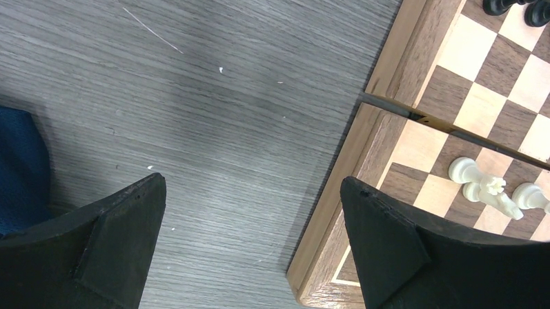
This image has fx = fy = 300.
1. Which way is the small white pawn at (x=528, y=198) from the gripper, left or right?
I'd say right.
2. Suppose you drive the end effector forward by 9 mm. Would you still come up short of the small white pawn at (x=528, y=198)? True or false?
true
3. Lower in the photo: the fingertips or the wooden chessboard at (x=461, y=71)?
In the photo, the fingertips appear lower than the wooden chessboard at (x=461, y=71).
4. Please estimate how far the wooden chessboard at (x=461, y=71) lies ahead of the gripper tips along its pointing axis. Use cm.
The wooden chessboard at (x=461, y=71) is 6.5 cm ahead.
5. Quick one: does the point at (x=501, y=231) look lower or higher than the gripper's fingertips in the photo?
In the photo, the point at (x=501, y=231) appears lower than the gripper's fingertips.
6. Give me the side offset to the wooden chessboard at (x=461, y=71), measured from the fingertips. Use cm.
12.5 cm right, roughly.
